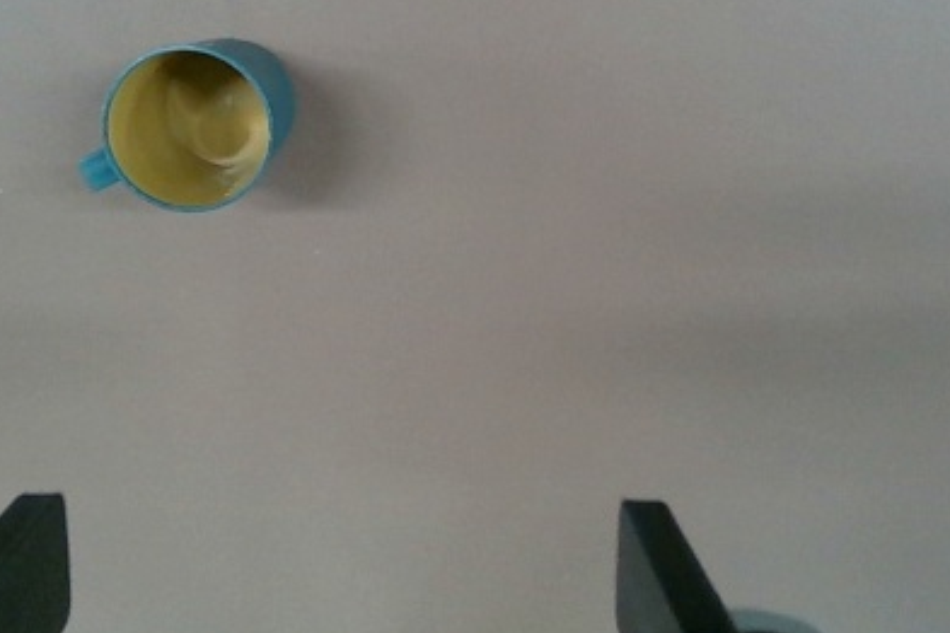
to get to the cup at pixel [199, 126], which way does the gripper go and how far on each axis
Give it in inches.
4.3 inches left, 1.8 inches up, 15.3 inches forward.
